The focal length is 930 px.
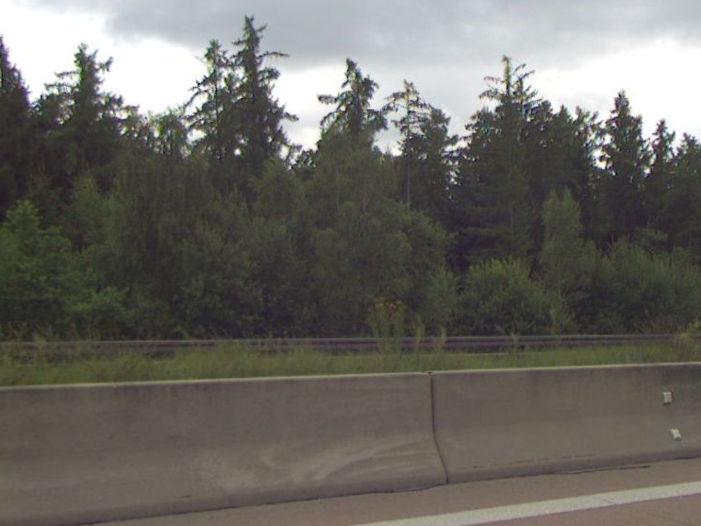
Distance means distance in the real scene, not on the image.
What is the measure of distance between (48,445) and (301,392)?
179 cm

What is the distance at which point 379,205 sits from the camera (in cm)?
4503

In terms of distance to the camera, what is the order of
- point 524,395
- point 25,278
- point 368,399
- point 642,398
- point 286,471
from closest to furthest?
point 286,471 → point 368,399 → point 524,395 → point 642,398 → point 25,278

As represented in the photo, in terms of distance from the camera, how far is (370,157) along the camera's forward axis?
4565cm

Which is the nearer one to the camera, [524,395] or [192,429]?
[192,429]

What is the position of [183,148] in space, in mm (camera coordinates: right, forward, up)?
(-7734, 43102, 5079)

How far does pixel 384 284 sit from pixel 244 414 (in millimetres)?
40885

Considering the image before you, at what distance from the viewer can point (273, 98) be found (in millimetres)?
79066

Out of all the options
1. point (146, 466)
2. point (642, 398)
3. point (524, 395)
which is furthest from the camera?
point (642, 398)

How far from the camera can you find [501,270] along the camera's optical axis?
51060 millimetres

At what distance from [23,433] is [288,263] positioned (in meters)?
38.5

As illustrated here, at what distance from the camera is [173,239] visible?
1667 inches

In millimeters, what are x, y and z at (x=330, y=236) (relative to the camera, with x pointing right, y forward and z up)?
(-955, 44526, 1195)

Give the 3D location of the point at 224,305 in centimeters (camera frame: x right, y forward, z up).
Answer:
(-554, 4059, -179)

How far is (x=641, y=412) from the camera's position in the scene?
8358 millimetres

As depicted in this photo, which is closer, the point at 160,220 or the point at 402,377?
the point at 402,377

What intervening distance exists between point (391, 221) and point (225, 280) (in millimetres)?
10181

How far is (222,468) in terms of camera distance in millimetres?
6288

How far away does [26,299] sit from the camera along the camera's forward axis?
42.0 meters

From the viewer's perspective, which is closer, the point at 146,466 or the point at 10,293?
the point at 146,466

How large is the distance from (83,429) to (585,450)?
4.19 metres

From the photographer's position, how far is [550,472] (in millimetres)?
7224

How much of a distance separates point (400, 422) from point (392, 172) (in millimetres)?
39459
